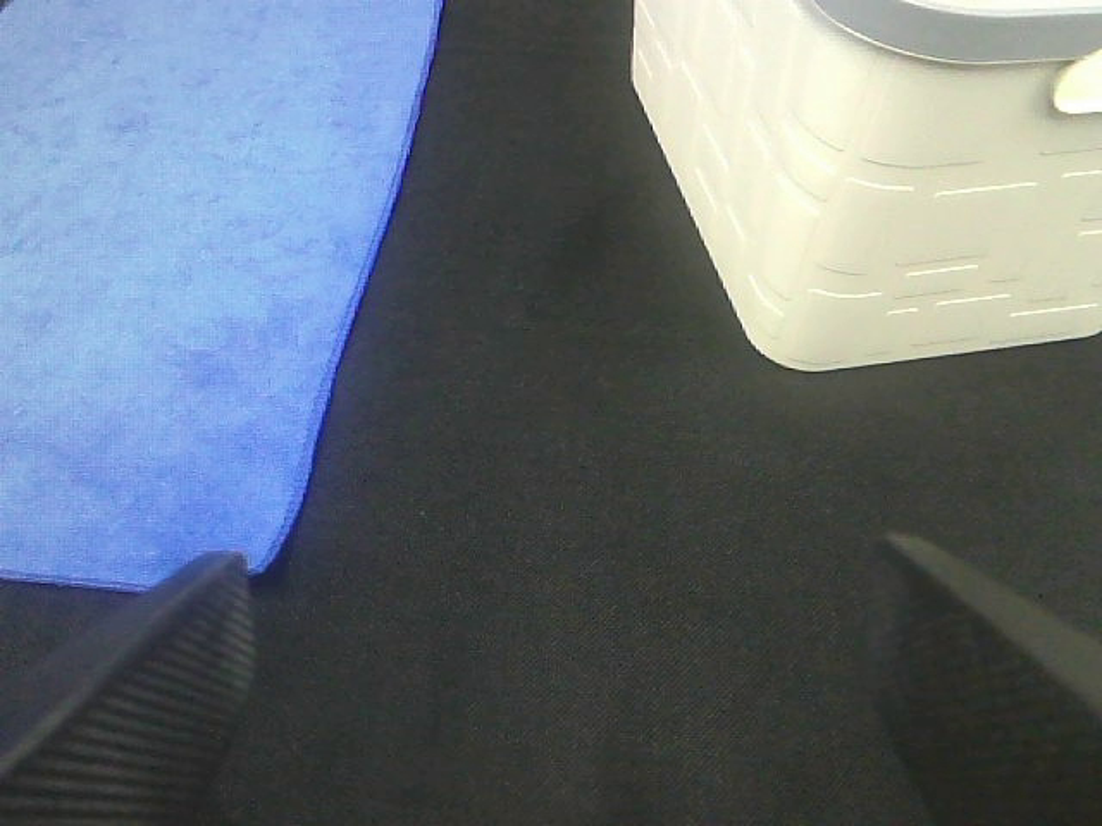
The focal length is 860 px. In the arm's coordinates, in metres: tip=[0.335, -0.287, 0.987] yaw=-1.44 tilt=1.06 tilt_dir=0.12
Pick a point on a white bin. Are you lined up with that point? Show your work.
White bin: pixel (827, 209)
Going straight down, the gripper lands: below the image
Offset right in the image ≈ 0.122 m
Offset up in the image ≈ 0.233 m
Image right, in the arm's axes = (cos(yaw), sin(yaw)) = (cos(-1.44), sin(-1.44)) = (0.130, -0.991)
Image up, in the arm's axes = (-sin(yaw), cos(yaw)) = (0.991, 0.130)
Move = offset right · image right + offset up · image up = 0.122 · (0.130, -0.991) + 0.233 · (0.991, 0.130) = (0.247, -0.091) m
New position = tip + move = (0.335, -0.287) + (0.247, -0.091) = (0.582, -0.378) m
Length of the move = √(0.247² + (-0.091)²) = 0.263 m
Lined up (within 0.02 m)? 0.263 ≥ 0.02, so no
